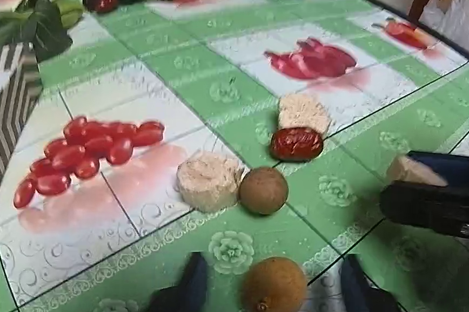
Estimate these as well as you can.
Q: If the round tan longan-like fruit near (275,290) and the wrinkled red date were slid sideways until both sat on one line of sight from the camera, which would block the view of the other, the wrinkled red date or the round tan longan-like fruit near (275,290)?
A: the round tan longan-like fruit
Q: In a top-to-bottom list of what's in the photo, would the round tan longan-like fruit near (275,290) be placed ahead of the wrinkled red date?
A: no
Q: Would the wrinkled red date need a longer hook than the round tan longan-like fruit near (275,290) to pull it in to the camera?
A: yes
